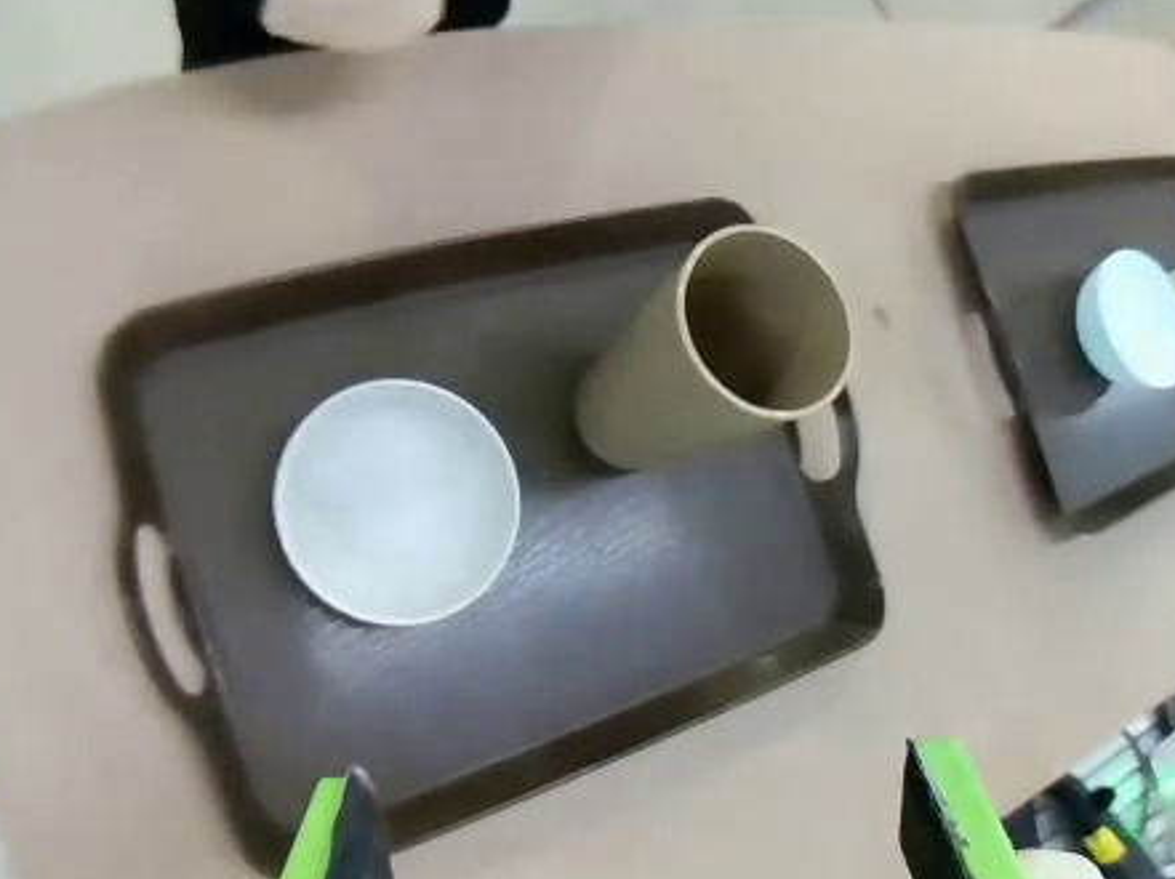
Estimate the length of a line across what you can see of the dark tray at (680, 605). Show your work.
Actual span ~ 28.5 cm
Endpoints: (436, 250), (563, 775)
Apparent span = sqrt((563 - 436)**2 + (775 - 250)**2) = 540 px
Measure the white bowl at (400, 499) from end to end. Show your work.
Actual span ~ 11.8 cm
Endpoints: (396, 379), (396, 627)
Apparent span = 627 - 379 = 248 px
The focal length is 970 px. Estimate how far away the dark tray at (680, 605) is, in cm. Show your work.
Depth = focal length * actual span / apparent span = 970 * 28.5 / 540 = 51.2 cm
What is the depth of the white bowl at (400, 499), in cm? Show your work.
Depth = focal length * actual span / apparent span = 970 * 11.8 / 248 = 46.2 cm
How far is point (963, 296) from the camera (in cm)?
69.5
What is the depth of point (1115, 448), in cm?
73.9
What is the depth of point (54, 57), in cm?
116.8
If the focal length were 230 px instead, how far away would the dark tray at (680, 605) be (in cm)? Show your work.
Depth = focal length * actual span / apparent span = 230 * 28.5 / 540 = 12.1 cm
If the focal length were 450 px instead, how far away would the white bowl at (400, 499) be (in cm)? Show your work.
Depth = focal length * actual span / apparent span = 450 * 11.8 / 248 = 21.4 cm
